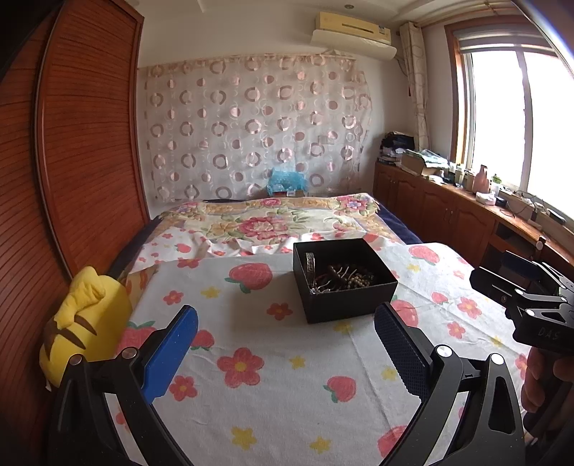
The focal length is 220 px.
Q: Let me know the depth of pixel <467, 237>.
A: 1.095 metres.
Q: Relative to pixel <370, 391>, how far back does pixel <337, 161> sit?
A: 1.895 metres.
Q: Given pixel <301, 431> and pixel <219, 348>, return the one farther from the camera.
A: Pixel <219, 348>.
